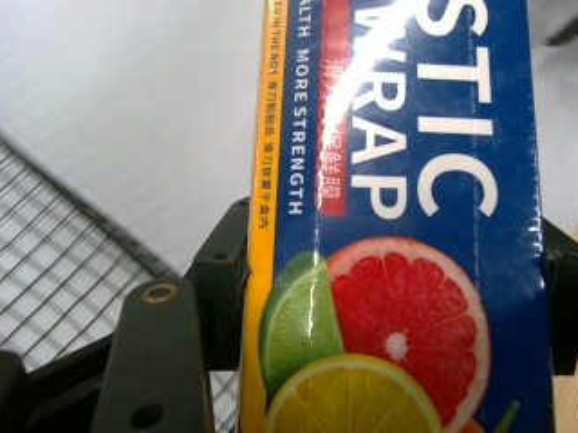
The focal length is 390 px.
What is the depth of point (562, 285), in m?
0.072
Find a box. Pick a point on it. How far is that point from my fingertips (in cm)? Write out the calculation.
Where the fingertips would meet: pixel (371, 223), depth ~ 11.2 cm
Box: pixel (405, 181), depth ~ 7.3 cm
Forward = object depth - fingertip depth = 7.3 - 11.2 = -3.9 cm
Right of the fingertips ~ 0.3 cm
Down from the fingertips ~ -0.9 cm
Straight-line distance = sqrt(forward**2 + right**2 + down**2) = sqrt((-3.9)**2 + 0.3**2 + (-0.9)**2) = 4.0 cm
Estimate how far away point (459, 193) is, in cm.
7.3
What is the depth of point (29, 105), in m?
0.246
